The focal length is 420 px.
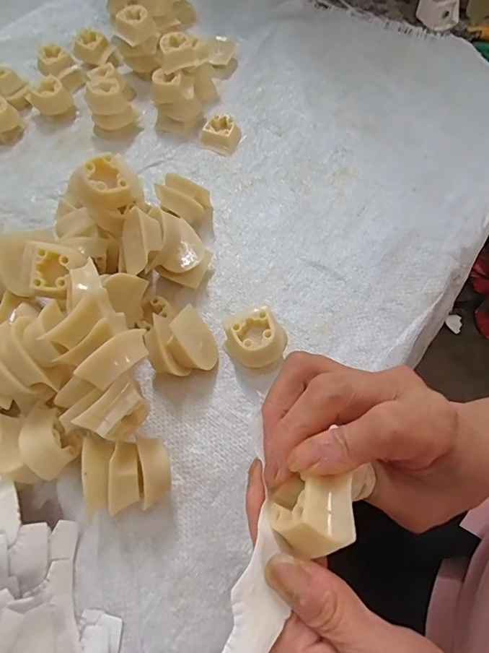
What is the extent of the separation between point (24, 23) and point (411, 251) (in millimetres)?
542

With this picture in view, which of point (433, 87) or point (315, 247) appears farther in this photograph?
point (433, 87)

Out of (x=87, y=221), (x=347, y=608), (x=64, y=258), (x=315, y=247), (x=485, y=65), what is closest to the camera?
(x=347, y=608)

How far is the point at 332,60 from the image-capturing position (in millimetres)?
505

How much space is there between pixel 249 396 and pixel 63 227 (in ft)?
0.66

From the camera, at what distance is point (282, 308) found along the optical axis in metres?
0.35

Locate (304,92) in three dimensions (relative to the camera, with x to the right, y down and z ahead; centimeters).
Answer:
(6.8, -26.5, 47.2)

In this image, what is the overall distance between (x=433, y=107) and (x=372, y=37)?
14.9cm

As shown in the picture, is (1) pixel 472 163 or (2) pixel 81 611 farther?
(1) pixel 472 163

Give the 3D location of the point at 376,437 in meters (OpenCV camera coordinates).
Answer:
(0.048, 0.040, 0.152)

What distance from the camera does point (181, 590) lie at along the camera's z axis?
0.26 metres

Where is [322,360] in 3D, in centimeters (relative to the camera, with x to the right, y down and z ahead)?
(3.8, 1.6, 20.0)

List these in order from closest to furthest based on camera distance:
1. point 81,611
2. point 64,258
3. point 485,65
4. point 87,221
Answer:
point 81,611, point 64,258, point 87,221, point 485,65

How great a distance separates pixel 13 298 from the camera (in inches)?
12.18

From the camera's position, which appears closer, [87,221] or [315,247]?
[87,221]

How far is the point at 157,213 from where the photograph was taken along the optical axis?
31.0 centimetres

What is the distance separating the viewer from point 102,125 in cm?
43.4

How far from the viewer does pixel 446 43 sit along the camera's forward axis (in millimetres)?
494

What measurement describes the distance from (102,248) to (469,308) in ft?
3.57

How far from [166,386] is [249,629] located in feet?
0.64

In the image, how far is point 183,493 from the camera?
0.28 m

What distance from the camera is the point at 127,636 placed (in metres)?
0.24

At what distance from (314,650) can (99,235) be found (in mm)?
300
